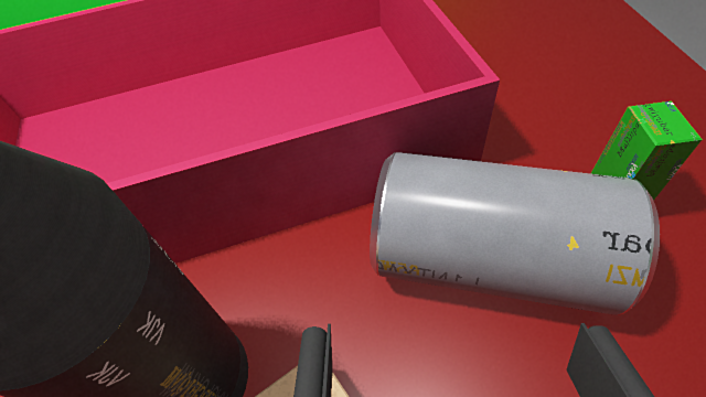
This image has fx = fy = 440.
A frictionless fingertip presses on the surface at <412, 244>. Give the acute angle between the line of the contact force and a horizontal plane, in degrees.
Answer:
35°
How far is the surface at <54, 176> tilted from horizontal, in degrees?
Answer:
65°
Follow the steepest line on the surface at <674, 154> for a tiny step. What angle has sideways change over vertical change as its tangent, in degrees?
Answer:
0°
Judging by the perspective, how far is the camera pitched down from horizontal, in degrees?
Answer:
53°
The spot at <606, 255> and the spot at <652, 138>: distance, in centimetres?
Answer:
6.6 centimeters
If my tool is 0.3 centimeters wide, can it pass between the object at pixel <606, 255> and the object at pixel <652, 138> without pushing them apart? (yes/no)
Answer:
yes
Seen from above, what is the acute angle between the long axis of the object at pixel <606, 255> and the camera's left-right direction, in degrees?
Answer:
13°
